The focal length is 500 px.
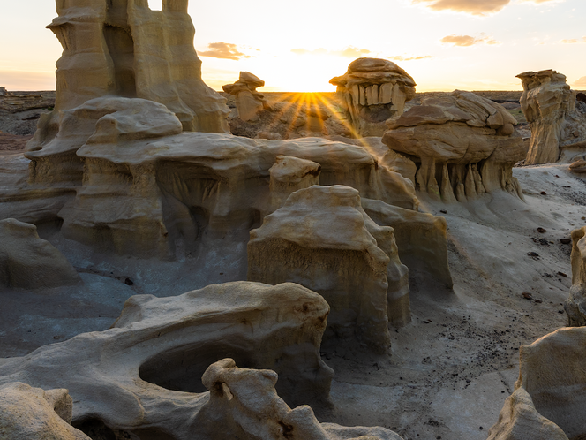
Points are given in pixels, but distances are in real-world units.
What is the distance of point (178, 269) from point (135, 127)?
9.84 ft

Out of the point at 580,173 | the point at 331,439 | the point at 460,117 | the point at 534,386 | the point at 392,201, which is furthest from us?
the point at 580,173

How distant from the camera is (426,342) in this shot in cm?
809

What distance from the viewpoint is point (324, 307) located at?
6040 mm

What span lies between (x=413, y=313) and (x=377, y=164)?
11.1ft

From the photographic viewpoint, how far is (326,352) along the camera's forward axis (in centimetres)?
752

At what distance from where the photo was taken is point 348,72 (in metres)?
22.0

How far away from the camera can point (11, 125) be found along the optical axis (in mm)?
35400

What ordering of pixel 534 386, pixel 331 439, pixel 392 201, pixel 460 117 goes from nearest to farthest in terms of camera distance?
pixel 331 439 → pixel 534 386 → pixel 392 201 → pixel 460 117

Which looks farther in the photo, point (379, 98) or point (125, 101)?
point (379, 98)

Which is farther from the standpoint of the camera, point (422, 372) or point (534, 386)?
point (422, 372)

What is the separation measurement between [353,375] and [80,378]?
3.57 meters

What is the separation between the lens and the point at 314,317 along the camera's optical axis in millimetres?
6001

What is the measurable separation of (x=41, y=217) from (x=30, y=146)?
2431 millimetres

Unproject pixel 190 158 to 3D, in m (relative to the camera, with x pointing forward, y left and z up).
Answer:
(10.13, 1.82, 1.23)

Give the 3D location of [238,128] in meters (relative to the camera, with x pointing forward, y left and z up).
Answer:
(30.16, 2.83, 5.48)

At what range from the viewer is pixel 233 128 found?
3003cm

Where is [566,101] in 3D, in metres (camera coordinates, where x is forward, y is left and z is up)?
(24.51, -15.10, 6.53)

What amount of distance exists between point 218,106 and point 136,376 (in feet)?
35.6

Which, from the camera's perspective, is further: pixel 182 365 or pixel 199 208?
pixel 199 208

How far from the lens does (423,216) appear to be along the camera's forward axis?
9.94m

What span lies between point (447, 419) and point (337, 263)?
265 centimetres

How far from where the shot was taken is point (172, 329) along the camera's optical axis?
5631 mm
